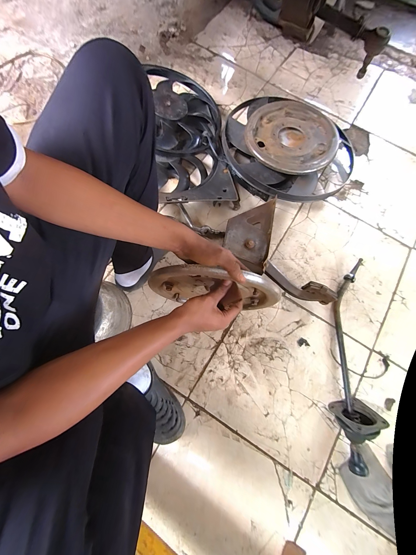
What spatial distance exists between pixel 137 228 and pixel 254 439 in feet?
1.96

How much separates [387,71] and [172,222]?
3.982ft

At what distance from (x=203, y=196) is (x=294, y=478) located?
0.80 metres

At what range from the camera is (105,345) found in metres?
0.33

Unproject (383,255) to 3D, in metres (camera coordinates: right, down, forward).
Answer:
(0.573, -0.073, 0.714)

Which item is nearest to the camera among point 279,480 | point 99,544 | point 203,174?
point 99,544

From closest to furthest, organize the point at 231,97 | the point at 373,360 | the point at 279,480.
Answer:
the point at 279,480 → the point at 373,360 → the point at 231,97

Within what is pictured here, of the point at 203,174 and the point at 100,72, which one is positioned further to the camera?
the point at 203,174

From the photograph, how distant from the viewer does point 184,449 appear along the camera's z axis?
0.56 meters

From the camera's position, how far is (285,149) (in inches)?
26.89

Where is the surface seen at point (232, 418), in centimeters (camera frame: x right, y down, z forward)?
(6.4, 37.6, 58.2)

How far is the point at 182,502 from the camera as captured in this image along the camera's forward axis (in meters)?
0.53

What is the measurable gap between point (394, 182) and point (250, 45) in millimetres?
818

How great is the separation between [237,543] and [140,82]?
3.141 feet

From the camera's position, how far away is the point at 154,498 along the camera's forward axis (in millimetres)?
521

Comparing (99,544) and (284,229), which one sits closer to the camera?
(99,544)

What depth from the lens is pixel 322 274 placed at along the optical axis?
0.70 m

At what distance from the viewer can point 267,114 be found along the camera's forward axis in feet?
2.34

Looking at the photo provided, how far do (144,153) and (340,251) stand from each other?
652 millimetres

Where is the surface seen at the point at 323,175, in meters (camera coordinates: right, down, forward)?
(0.421, -0.372, 0.795)

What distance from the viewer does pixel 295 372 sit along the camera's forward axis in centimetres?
61.6

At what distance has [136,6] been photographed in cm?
93.6

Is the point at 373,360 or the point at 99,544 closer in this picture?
the point at 99,544
